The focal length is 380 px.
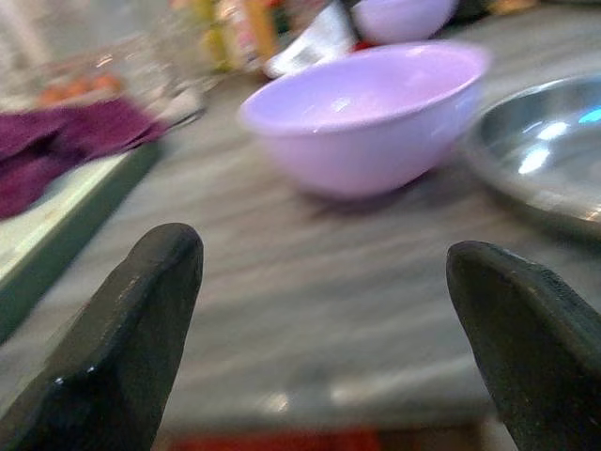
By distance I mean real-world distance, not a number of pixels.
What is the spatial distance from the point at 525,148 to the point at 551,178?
2.4cm

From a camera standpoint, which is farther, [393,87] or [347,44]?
[347,44]

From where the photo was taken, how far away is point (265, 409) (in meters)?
0.15

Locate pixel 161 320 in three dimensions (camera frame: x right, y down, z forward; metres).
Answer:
(-0.027, 0.018, 0.071)

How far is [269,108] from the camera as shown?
9.96 inches

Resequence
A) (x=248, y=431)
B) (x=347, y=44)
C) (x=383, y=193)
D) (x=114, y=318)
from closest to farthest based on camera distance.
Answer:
(x=114, y=318) → (x=248, y=431) → (x=383, y=193) → (x=347, y=44)

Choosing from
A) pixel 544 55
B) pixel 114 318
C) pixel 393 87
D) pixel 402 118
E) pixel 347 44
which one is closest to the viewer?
pixel 114 318

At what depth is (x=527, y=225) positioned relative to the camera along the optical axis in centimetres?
18.5

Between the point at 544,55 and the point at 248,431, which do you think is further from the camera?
the point at 544,55

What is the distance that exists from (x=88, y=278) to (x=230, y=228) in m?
0.10

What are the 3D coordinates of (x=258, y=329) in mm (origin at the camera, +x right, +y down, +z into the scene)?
(-21, 48, 177)

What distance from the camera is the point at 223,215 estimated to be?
0.877 ft

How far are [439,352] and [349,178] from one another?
10.3 cm

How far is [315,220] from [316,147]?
0.183ft

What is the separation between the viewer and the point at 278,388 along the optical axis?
152mm

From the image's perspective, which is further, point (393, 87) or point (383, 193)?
point (393, 87)

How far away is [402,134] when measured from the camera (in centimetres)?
18.4

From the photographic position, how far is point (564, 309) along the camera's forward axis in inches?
2.49

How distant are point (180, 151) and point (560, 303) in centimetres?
38.1

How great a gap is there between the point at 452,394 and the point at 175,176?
0.947 ft

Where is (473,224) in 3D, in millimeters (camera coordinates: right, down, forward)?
(88, -1, 197)

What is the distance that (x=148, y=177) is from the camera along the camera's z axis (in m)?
0.36

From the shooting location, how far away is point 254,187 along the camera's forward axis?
29.0cm
